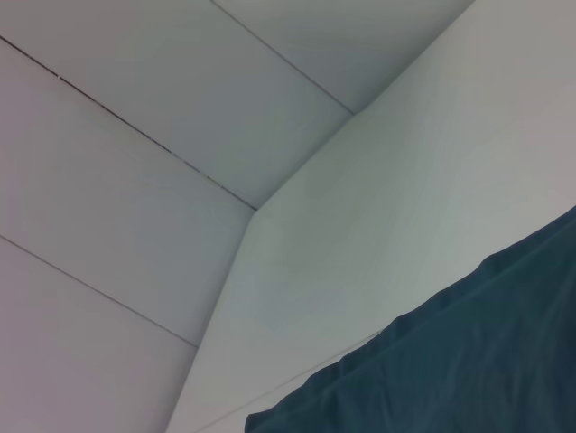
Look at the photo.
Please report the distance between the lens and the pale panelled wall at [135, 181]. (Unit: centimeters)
121.0
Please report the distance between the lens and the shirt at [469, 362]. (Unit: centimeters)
41.4
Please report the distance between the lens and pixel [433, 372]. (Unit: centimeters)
44.3
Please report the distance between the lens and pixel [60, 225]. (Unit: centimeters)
107.2
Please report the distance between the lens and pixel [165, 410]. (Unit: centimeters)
102.4
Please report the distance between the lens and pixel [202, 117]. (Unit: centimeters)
118.7
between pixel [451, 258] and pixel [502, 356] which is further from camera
pixel [451, 258]
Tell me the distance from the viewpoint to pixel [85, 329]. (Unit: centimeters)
101.1
